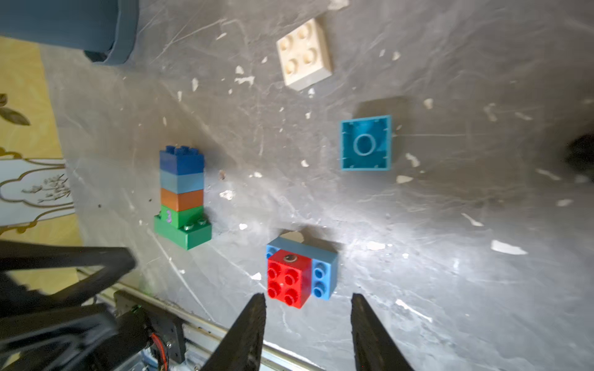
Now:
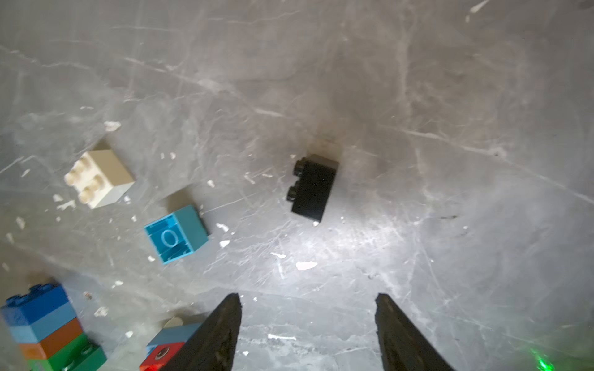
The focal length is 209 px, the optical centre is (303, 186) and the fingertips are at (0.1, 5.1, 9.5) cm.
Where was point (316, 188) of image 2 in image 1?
out of view
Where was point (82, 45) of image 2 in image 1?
out of view
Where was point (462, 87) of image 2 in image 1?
out of view
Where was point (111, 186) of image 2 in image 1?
[321, 65]
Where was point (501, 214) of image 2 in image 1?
out of view
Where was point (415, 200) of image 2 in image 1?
out of view
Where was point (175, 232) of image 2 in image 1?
[375, 139]
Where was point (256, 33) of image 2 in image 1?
out of view
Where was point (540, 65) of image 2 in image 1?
out of view
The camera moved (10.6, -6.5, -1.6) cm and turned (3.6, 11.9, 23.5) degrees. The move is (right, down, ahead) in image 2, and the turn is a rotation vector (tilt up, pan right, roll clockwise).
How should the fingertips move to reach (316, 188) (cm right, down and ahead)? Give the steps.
In image 1: out of view, so can't triangulate
Depth by eye ≈ 12.9 cm
Right of the camera = (x - centre x) × depth / focal length = (316 - 303) × 12.9 / 209 = 0.8 cm
Down from the camera = (y - centre y) × depth / focal length = (188 - 186) × 12.9 / 209 = 0.1 cm
Offset = (right, down, depth) - fingertips = (0.8, 0.1, 12.9) - (0.1, 5.1, 9.5) = (0.7, -5.0, 3.4) cm
Between the fingers? no
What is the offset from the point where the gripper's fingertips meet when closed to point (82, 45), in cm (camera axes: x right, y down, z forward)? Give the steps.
In image 1: out of view, so can't triangulate
Depth by eye ≈ 17.0 cm
Right of the camera ≈ -18.1 cm
Down from the camera ≈ -10.7 cm
Offset = (right, down, depth) - fingertips = (-18.1, -10.7, 17.0) - (0.1, 5.1, 9.5) = (-18.2, -15.8, 7.5) cm
Between the fingers? no
